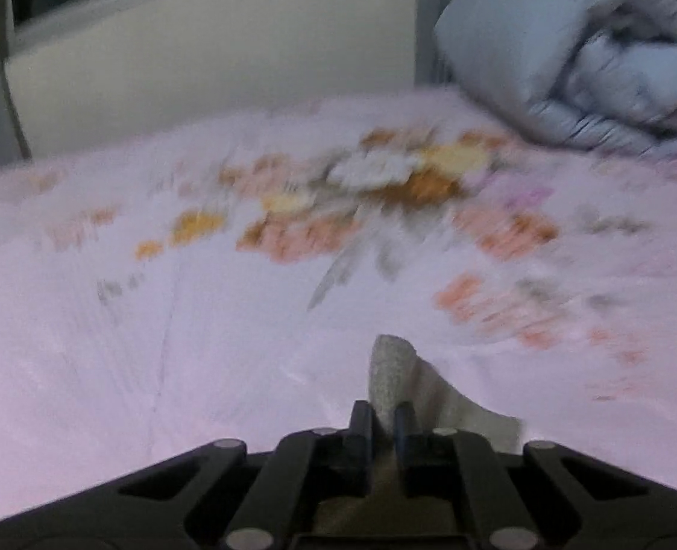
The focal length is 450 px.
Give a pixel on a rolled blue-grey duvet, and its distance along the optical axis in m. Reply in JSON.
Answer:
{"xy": [594, 60], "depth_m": 0.520}

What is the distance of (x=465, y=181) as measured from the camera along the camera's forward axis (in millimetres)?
529

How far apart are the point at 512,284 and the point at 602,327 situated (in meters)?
0.08

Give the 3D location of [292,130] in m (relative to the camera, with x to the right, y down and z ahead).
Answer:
(-0.090, -0.269, 0.803)

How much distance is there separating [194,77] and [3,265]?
109.2 cm

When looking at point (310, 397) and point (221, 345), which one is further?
point (221, 345)

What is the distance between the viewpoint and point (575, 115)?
586mm

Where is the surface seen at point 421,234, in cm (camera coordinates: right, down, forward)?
(8.0, -4.0, 42.7)

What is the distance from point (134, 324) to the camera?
1.176ft

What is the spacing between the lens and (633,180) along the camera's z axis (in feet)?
1.70

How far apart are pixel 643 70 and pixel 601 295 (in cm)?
48.5

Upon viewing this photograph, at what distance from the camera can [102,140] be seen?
4.705 feet

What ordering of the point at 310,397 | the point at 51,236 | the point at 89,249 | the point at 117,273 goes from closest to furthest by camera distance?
1. the point at 310,397
2. the point at 117,273
3. the point at 89,249
4. the point at 51,236

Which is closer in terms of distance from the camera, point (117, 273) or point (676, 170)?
point (117, 273)

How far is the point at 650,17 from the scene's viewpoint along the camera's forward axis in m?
0.48

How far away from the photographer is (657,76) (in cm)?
52.5

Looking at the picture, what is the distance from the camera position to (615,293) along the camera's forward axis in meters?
0.32

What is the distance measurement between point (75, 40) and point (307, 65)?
87.4 centimetres
